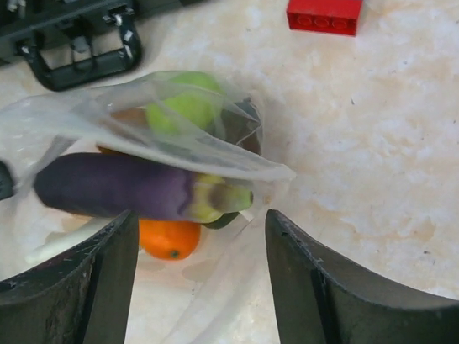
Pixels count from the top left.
[INFO] fingertips to the eggplant at (92, 184) along approach axis: 7.3cm
[INFO] side shift to align with the eggplant at (92, 184): 7.9cm left
